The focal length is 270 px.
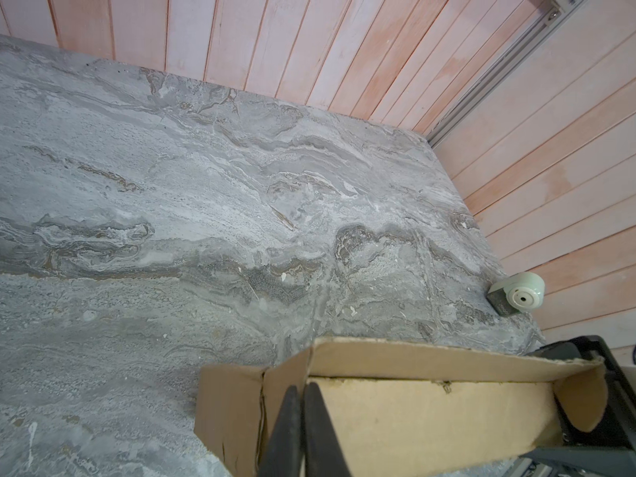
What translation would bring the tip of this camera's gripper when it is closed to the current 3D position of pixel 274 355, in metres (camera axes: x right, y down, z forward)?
(-0.046, 0.078, 0.223)

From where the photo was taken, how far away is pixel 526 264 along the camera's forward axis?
0.734 meters

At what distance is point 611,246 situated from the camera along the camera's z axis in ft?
2.026

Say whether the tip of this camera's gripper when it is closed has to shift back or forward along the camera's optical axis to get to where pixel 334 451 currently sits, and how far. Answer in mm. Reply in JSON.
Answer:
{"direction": "back", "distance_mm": 29}

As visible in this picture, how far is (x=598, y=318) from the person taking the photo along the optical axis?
638mm

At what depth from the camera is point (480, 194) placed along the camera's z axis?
2.655ft

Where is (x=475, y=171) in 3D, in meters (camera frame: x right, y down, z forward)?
(0.457, -0.183, 0.818)

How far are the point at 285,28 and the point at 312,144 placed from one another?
0.619 ft

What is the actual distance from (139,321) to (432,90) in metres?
0.817

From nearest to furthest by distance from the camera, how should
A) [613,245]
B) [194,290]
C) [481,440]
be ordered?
[481,440]
[194,290]
[613,245]

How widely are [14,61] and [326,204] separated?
463 mm

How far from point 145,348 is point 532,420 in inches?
13.48

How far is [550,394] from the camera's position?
23.7 centimetres

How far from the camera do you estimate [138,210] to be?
12.39 inches

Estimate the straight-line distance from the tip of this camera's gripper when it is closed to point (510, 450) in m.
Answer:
0.196

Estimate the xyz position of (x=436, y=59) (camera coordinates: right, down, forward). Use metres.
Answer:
(0.280, -0.397, 0.668)

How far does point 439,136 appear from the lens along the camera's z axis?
871mm

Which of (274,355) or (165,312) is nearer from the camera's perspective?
(165,312)

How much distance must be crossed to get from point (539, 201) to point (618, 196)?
129 millimetres

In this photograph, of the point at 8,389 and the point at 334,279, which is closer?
the point at 8,389

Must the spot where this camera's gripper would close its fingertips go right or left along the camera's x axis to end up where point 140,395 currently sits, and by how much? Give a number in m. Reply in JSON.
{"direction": "left", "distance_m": 0.159}

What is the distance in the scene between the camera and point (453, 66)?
704mm

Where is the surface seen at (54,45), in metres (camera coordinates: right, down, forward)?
(-0.379, -0.259, 0.369)

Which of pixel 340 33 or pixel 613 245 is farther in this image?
pixel 613 245

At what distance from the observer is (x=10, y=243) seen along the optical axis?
0.783 ft

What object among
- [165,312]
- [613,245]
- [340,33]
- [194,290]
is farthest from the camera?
[613,245]

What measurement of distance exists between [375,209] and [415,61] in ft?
1.174
